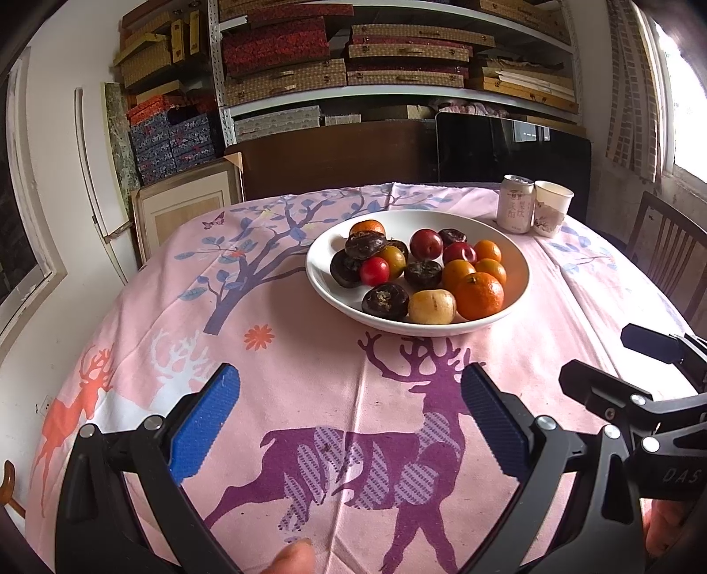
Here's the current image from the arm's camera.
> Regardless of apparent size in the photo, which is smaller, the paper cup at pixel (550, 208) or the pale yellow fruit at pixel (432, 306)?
The pale yellow fruit
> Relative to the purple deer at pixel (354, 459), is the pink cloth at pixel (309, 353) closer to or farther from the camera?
Farther
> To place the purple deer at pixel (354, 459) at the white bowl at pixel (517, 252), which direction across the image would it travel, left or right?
Right
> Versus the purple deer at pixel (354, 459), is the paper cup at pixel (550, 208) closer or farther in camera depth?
Farther
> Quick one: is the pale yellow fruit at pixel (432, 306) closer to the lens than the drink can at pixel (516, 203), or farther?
Closer
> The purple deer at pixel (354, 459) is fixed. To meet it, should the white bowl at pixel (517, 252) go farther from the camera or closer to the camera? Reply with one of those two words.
Closer
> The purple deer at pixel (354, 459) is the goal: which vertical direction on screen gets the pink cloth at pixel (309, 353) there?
Down
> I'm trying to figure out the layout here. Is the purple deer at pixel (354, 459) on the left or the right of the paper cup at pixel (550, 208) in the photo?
Left
